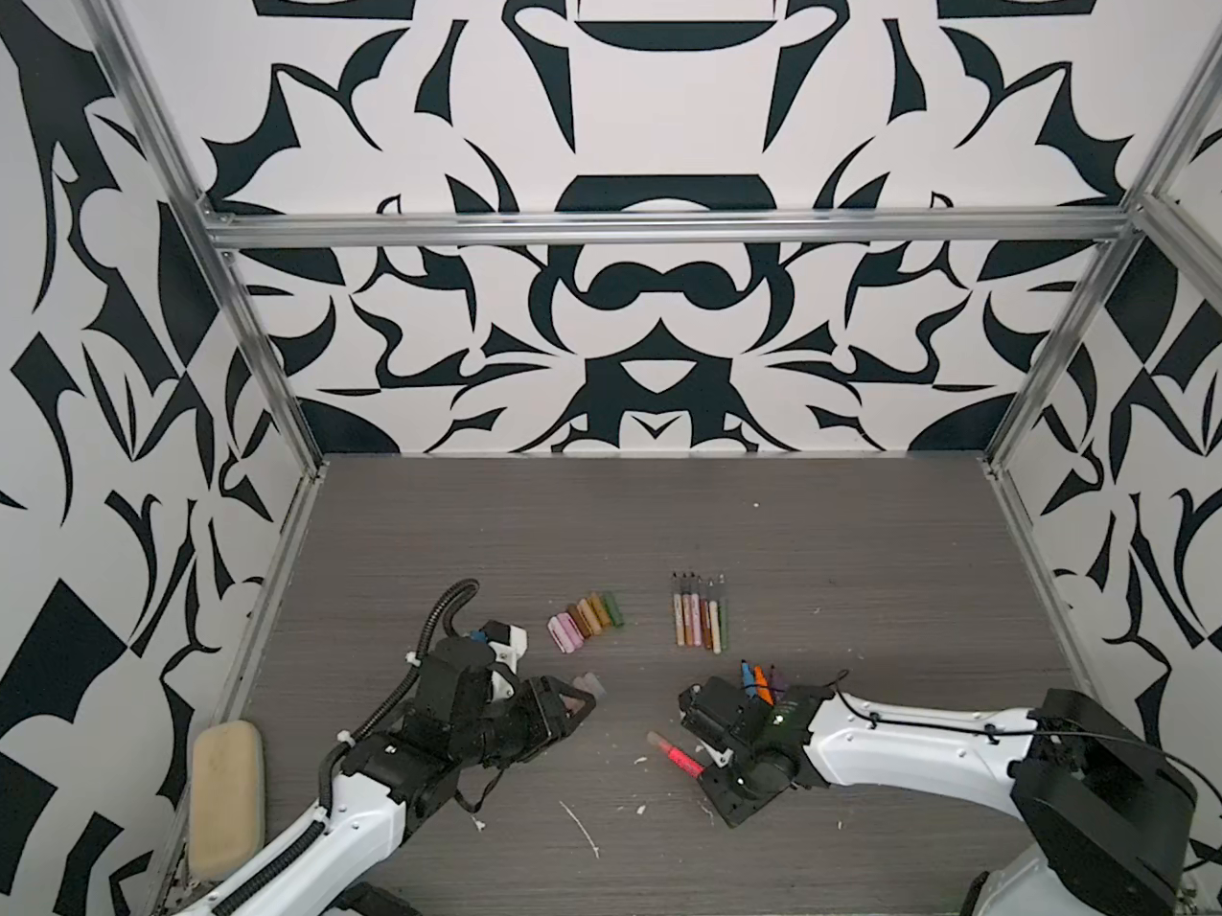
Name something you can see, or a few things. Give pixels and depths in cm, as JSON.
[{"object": "green pen pink cap", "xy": [725, 616], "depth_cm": 102.4}]
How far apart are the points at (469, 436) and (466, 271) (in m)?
0.306
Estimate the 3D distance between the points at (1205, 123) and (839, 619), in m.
0.727
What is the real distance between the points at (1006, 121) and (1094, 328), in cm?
34.2
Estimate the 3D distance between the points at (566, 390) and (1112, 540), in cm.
81.9
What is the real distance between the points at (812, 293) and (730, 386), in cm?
19.5
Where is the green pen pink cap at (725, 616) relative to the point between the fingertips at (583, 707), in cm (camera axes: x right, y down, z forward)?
18.8, -7.9, 20.2
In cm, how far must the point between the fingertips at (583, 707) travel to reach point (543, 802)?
14.4
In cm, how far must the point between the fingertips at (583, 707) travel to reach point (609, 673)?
15.2
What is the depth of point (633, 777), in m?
0.890
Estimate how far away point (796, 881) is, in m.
0.809
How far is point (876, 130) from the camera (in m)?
0.874
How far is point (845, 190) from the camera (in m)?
0.931
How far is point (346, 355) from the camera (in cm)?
112.7
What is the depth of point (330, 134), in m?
0.870
